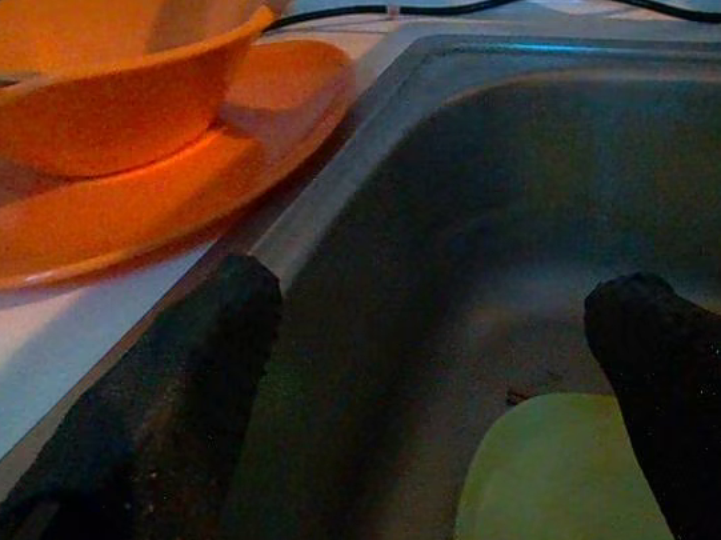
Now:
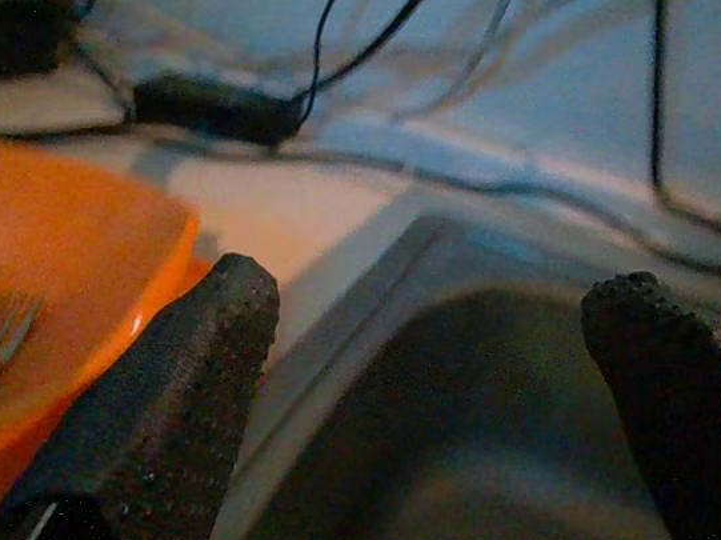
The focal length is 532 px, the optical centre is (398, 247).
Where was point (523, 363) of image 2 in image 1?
[554, 163]
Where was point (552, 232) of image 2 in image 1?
[559, 25]
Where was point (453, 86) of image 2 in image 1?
out of view
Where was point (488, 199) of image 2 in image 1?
[484, 14]
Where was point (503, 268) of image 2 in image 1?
[510, 64]
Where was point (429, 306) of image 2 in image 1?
[436, 108]
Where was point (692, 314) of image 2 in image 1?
on the gripper
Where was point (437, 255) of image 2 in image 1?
[437, 68]
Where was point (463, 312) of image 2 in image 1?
[475, 114]
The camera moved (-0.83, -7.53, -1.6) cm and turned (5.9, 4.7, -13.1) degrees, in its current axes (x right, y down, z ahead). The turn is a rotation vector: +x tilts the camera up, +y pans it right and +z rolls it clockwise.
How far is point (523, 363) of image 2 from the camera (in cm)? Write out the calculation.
Same point in image 1: (554, 163)
Lens distortion: small
Corrected for the turn = (554, 163) rotated by (-5.9, -4.7, 13.1) degrees = (515, 251)
Parallax in y = 251 - 363 = -112 px
Pixels from centre = 251 - 247 = 4 px
Depth = (focal length * move down - pixels from centre * move ahead) / parallax = (532 * (-7.53) - 4 * (-1.6)) / (-112) = (-4005.96 - (-6.4)) / (-112) = -3999.56 / (-112) = 35.7 cm
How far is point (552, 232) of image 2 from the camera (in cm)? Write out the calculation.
Same point in image 1: (559, 25)
Lens distortion: small
Corrected for the turn = (559, 25) rotated by (-5.9, -4.7, 13.1) degrees = (545, 125)
Parallax in y = 125 - 232 = -107 px
Pixels from centre = 125 - 247 = -122 px
Depth = (focal length * move down - pixels from centre * move ahead) / parallax = (532 * (-7.53) - (-122) * (-1.6)) / (-107) = (-4005.96 - 195.2) / (-107) = -4201.16 / (-107) = 39.3 cm
